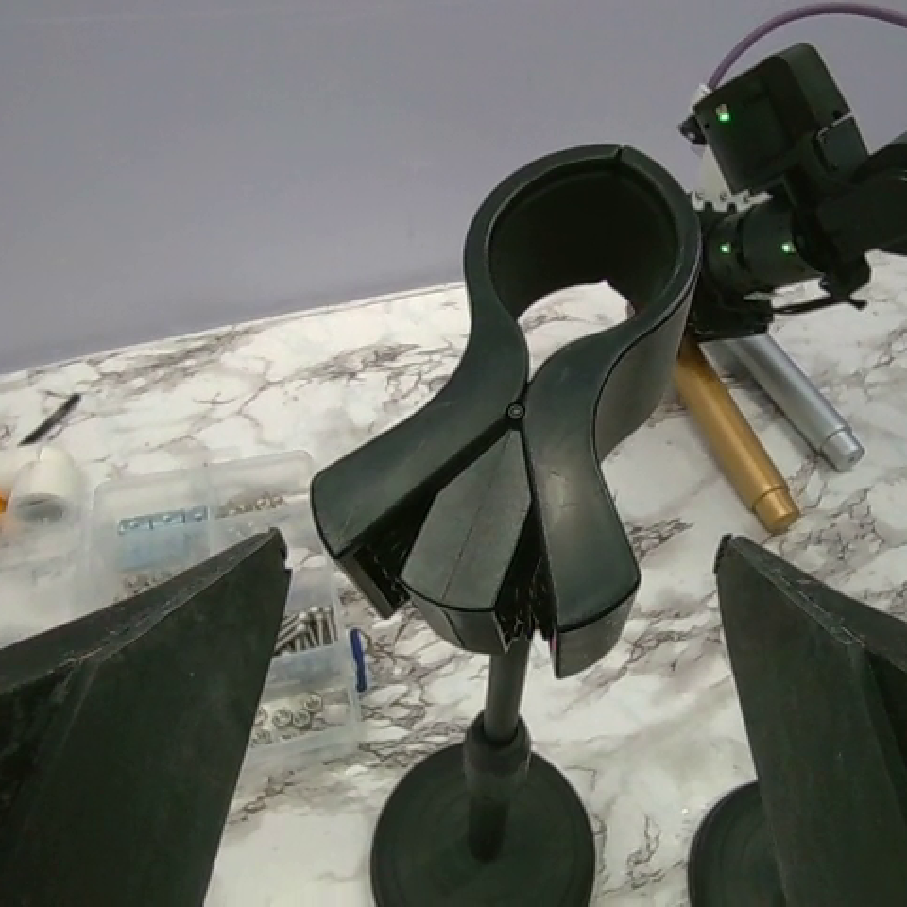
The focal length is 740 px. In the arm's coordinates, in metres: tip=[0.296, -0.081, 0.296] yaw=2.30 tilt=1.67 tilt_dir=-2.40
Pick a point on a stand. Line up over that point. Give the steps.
Stand: pixel (482, 826)
Where the gripper would land: (500, 555)
Error right in the picture ≈ 0.003 m
Error up in the picture ≈ 0.024 m (measured parallel to the ground, though from here the point appears below the landing spot)
Picture right, in the arm's axes = (cos(yaw), sin(yaw)) = (cos(2.30), sin(2.30)) = (-0.666, 0.746)
Picture up, in the arm's axes = (-sin(yaw), cos(yaw)) = (-0.746, -0.666)
Move = error right × picture right + error up × picture up = 0.003 × (-0.666, 0.746) + 0.024 × (-0.746, -0.666) = (-0.020, -0.014) m
Target = tip + move = (0.296, -0.081) + (-0.020, -0.014) = (0.276, -0.095) m
Distance to move = √((-0.020)² + (-0.014)²) = 0.024 m
Already lined up (within 0.02 m)? 0.024 ≥ 0.02, so no
